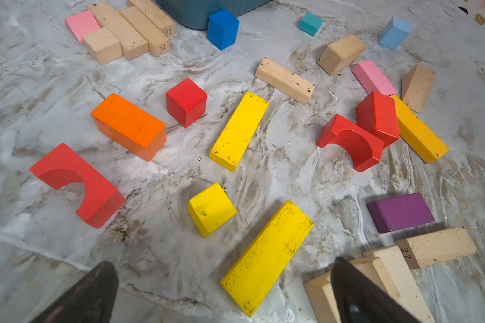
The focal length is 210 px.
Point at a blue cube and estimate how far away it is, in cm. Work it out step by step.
Position in the image: (222, 29)
Edge pixels: (209, 18), (235, 40)
Apparent size = sqrt((235 - 209)^2 + (40 - 18)^2) = 34 px
Physical size ≈ 4.2 cm
Distance from the camera = focal length * physical size / apparent size = 210 * 4.2 / 34 = 25.9 cm
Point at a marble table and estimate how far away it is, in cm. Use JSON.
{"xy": [5, 83], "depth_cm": 21.0}
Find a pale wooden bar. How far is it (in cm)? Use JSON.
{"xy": [438, 246], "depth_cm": 20.2}
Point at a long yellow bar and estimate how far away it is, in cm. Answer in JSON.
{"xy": [268, 256], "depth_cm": 16.9}
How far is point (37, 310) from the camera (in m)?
0.142
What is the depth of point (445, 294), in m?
0.195
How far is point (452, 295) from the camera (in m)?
0.196
